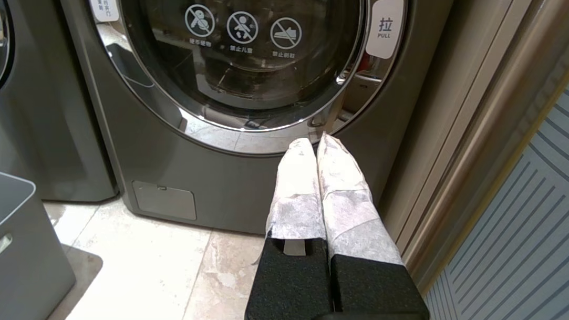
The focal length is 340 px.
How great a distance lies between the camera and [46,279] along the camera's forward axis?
67.6 cm

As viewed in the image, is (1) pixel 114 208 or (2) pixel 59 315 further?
(1) pixel 114 208

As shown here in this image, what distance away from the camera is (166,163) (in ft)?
2.60

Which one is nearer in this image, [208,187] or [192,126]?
[192,126]

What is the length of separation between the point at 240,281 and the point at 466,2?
0.75 metres

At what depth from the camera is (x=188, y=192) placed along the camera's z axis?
2.760ft

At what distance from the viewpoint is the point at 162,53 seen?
0.63 meters

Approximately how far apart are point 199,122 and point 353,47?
0.34m

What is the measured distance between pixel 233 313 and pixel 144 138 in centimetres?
44.1

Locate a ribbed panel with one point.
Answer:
(554, 235)

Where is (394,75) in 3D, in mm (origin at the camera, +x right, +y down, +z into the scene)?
(202, -157, 622)

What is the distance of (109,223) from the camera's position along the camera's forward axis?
3.013 ft

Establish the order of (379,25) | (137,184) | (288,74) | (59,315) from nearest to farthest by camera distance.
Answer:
(379,25) → (288,74) → (59,315) → (137,184)

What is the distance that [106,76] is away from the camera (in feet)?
2.22

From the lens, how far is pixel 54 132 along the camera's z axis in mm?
801

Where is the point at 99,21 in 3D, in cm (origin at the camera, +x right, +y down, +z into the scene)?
(-32.9, -24.5, 59.8)

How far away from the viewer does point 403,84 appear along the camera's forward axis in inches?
25.16

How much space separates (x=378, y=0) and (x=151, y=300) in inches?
30.21
